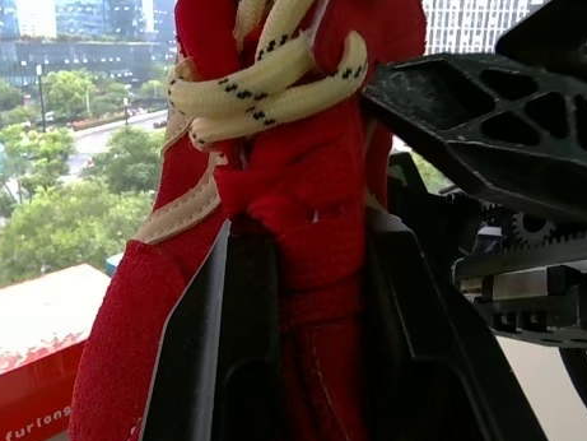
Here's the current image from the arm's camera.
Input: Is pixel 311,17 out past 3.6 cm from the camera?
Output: Yes.
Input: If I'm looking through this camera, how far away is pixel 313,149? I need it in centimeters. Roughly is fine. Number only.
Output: 8
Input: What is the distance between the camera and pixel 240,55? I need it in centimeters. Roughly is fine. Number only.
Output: 8
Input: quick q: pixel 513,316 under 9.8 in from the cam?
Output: Yes.
